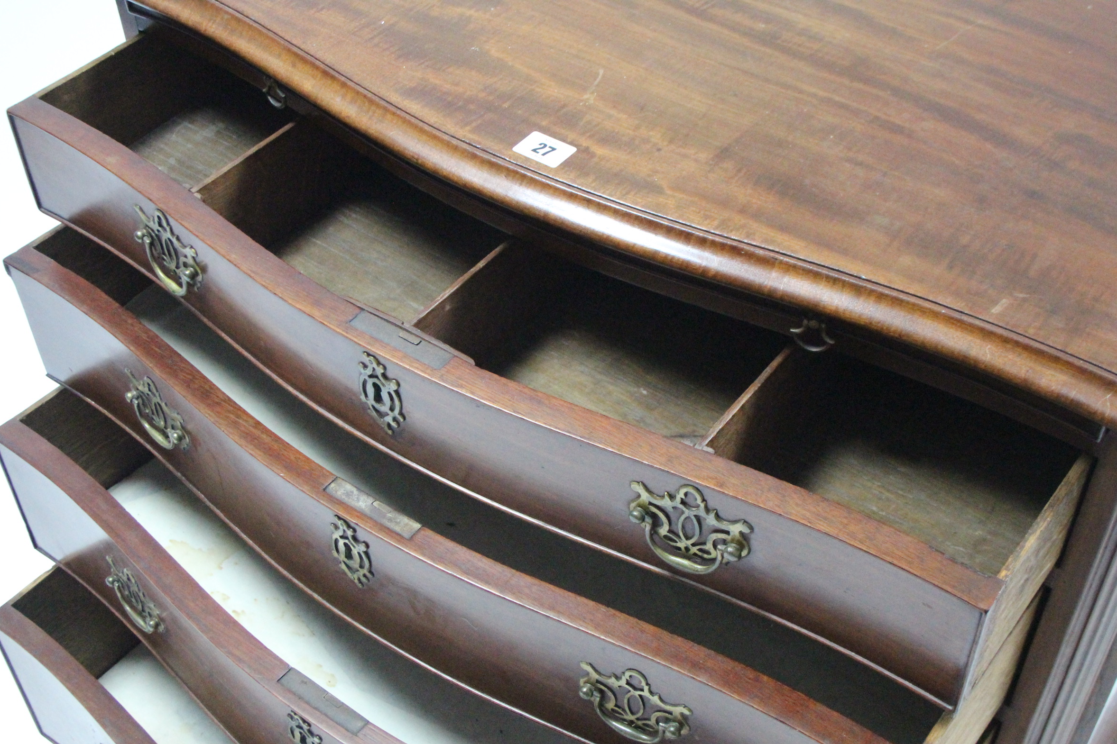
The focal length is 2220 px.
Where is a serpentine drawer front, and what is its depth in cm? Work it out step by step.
Pixel: (564, 372)
Endpoints: (11, 114), (1029, 601)
Span in pixels = √((1029 - 11)² + (601 - 114)²) = 1128 px
Real span ≈ 82.0 cm
Depth = focal length · real span / span in pixels = 2220 · 82.0 / 1128 = 161.4 cm
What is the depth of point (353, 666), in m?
1.805
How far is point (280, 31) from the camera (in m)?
1.672
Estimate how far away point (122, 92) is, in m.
1.856
